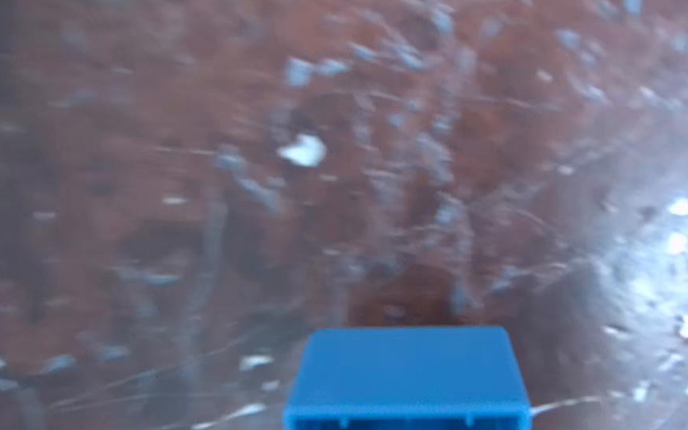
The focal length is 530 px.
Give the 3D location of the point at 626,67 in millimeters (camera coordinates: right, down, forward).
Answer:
(45, -22, 78)

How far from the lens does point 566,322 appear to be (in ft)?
0.306

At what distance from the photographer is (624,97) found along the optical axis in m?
0.079

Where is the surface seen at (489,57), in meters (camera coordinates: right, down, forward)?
(0.024, -0.024, 0.083)

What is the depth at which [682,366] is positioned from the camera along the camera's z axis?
0.091 meters

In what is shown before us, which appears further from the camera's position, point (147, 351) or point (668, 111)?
point (147, 351)

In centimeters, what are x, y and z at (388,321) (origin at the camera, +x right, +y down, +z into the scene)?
(0.9, 1.9, 10.2)

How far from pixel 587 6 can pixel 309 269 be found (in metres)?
0.064

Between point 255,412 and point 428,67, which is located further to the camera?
point 255,412

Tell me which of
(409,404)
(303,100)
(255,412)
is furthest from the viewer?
(255,412)

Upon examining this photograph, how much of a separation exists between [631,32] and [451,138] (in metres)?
0.032

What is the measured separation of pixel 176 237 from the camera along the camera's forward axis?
0.354 feet

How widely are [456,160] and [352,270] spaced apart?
1.09 inches

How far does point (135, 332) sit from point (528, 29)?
0.094 meters

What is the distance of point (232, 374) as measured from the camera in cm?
11.5

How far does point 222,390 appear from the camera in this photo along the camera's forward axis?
0.117 m

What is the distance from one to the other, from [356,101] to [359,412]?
46 millimetres

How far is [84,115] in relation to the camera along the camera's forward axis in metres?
0.104

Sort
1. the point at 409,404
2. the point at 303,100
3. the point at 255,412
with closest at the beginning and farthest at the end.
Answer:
the point at 409,404
the point at 303,100
the point at 255,412

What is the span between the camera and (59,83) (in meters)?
0.104

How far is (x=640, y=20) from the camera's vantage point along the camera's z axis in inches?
2.96

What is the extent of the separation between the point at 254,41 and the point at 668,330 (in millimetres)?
86

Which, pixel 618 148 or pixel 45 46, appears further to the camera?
pixel 45 46
